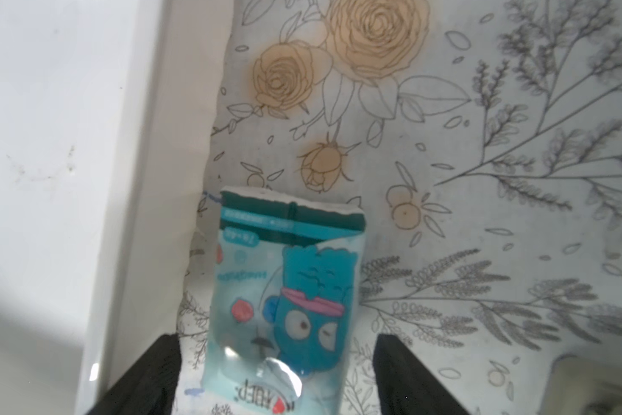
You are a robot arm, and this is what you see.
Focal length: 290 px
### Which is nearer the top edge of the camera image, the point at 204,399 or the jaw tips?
the jaw tips

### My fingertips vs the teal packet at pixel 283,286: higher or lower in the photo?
lower

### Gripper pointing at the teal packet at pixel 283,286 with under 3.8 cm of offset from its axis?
yes

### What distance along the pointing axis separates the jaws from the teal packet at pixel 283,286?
about 0.010 m

